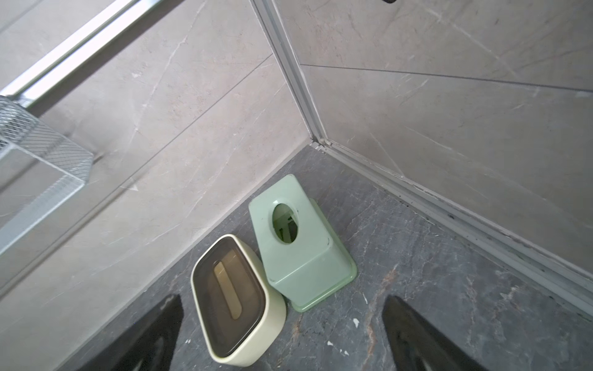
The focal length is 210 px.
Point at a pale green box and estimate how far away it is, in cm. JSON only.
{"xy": [301, 244], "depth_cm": 30.2}
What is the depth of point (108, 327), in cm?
54.2
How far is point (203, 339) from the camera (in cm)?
39.6
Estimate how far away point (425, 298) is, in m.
0.281
